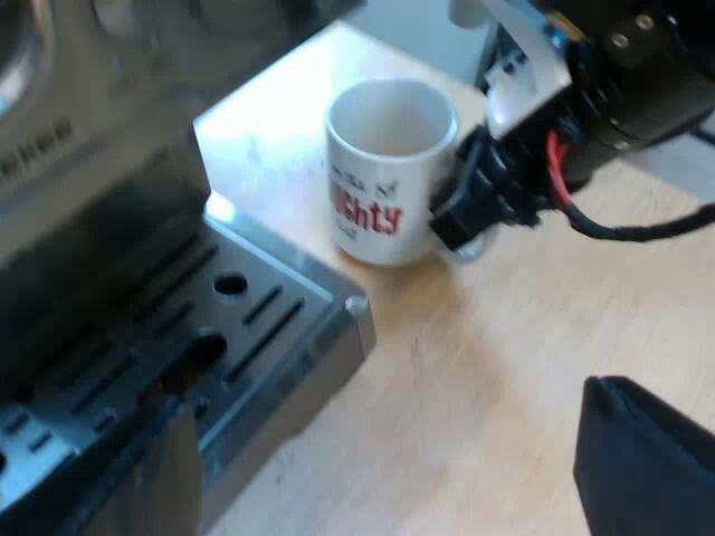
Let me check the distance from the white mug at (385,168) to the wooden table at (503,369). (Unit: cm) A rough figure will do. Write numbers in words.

fifteen centimetres

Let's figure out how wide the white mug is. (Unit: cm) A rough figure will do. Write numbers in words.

seven centimetres

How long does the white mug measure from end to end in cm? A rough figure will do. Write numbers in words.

twelve centimetres

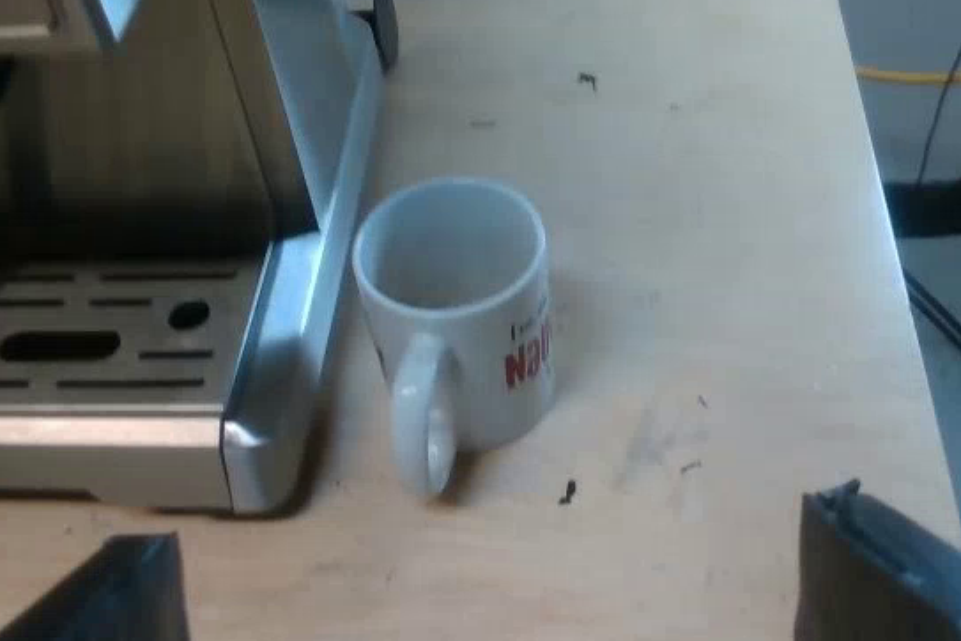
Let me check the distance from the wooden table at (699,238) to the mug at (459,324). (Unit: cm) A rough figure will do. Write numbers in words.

twenty centimetres

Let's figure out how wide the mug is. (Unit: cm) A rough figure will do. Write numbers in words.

eight centimetres

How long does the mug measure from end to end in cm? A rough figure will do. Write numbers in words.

thirteen centimetres

